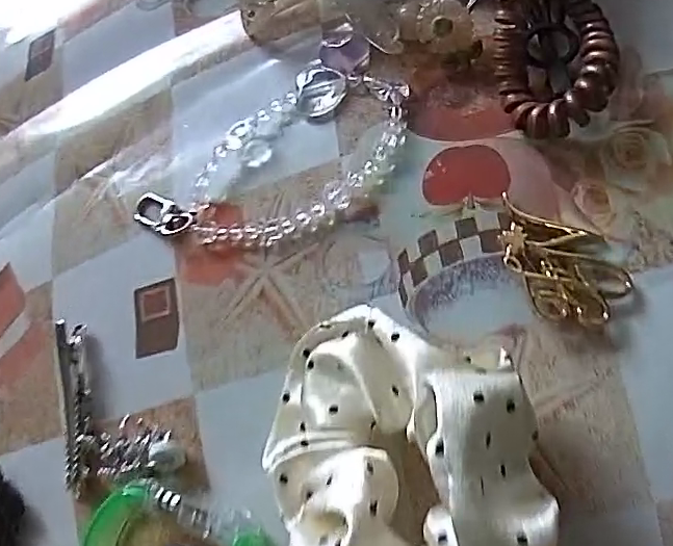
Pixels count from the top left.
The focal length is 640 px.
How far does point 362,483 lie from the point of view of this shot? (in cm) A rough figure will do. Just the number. 14
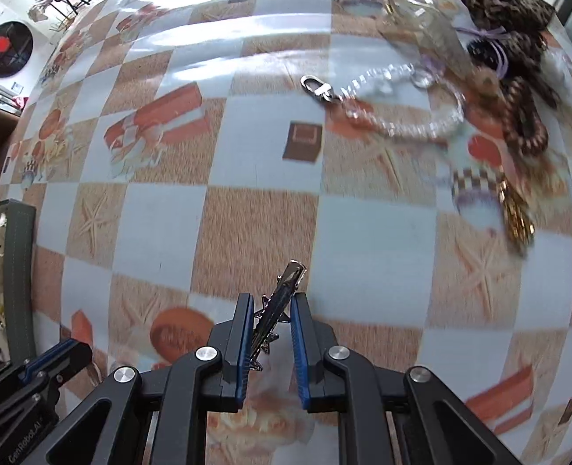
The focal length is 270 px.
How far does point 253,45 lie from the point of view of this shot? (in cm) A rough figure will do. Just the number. 17
